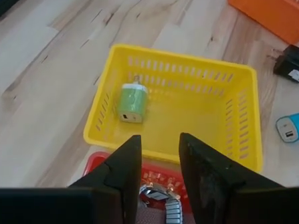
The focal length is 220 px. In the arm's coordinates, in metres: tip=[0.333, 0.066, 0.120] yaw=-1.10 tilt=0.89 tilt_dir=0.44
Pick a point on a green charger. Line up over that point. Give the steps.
Green charger: pixel (132, 102)
Where the gripper would land: (152, 178)
Error right in the image ≈ -0.018 m
Error up in the image ≈ 0.081 m
Image right, in the arm's axes = (cos(yaw), sin(yaw)) = (cos(-1.10), sin(-1.10)) = (0.454, -0.891)
Image up, in the arm's axes = (-sin(yaw), cos(yaw)) = (0.891, 0.454)
Move = error right * image right + error up * image up = -0.018 * (0.454, -0.891) + 0.081 * (0.891, 0.454) = (0.064, 0.053) m
New position = tip + move = (0.333, 0.066) + (0.064, 0.053) = (0.397, 0.119) m
Length of the move = sqrt(0.064^2 + 0.053^2) = 0.083 m
Already lined up (within 0.02 m)? 0.083 >= 0.02, so no
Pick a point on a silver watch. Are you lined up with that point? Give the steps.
Silver watch: pixel (156, 197)
Where the gripper would land: (152, 178)
Error right in the image ≈ 0.004 m
Error up in the image ≈ -0.011 m
Image right, in the arm's axes = (cos(yaw), sin(yaw)) = (cos(-1.10), sin(-1.10)) = (0.454, -0.891)
Image up, in the arm's axes = (-sin(yaw), cos(yaw)) = (0.891, 0.454)
Move = error right * image right + error up * image up = 0.004 * (0.454, -0.891) + (-0.011) * (0.891, 0.454) = (-0.008, -0.009) m
New position = tip + move = (0.333, 0.066) + (-0.008, -0.009) = (0.325, 0.057) m
Length of the move = sqrt((-0.008)^2 + (-0.009)^2) = 0.012 m
Lined up (within 0.02 m)? 0.012 < 0.02, so yes
